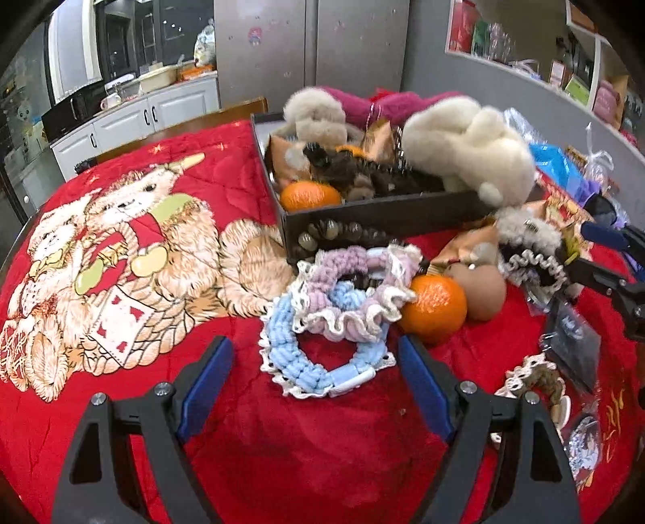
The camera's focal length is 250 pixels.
The camera's distance to the bare red blanket at column 121, row 262 comes out to 15 centimetres.
Relative to the camera, the brown ball at column 482, row 292 sits at a depth of 12 centimetres.
The distance from the camera to the surface at column 189, row 186 is 21 centimetres.
The camera depth at the dark box at column 383, row 220 is 15 centimetres.
The 3D distance between the surface at column 126, row 276 and the brown ball at column 482, row 292 comes to 24 centimetres.
The camera sees the surface at column 126, row 276 at a depth of 14 centimetres.
In the depth comparison of the surface at column 445, row 83 and the surface at column 175, row 234, the closer one is the surface at column 175, row 234.
